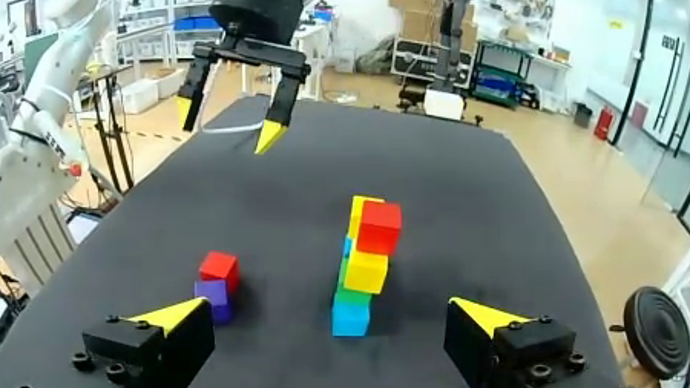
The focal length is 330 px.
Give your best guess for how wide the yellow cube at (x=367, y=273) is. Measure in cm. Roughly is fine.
3 cm
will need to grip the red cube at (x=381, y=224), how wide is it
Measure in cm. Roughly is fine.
3 cm
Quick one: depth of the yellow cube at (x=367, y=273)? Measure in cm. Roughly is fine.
24 cm
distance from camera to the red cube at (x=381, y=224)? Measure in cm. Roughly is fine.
24 cm
